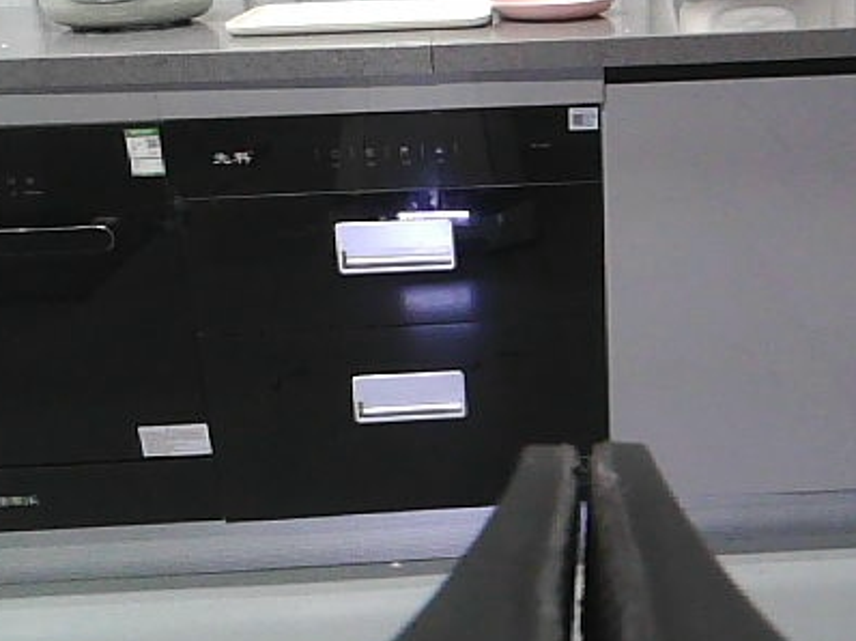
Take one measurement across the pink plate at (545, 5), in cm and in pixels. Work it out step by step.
Physical size ≈ 17.4 cm
Edges: (493, 5), (609, 5)
Size in the image = 609 − 493 = 116 px
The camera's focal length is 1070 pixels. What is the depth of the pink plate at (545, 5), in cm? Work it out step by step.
Depth = focal length × physical size ÷ size in the image = 1070 × 17.4 ÷ 116 = 160.5 cm
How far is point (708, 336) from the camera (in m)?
1.58
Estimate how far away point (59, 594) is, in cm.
167.4
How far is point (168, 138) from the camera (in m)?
1.44
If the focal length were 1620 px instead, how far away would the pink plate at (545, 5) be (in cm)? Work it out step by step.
Depth = focal length × physical size ÷ size in the image = 1620 × 17.4 ÷ 116 = 243.0 cm
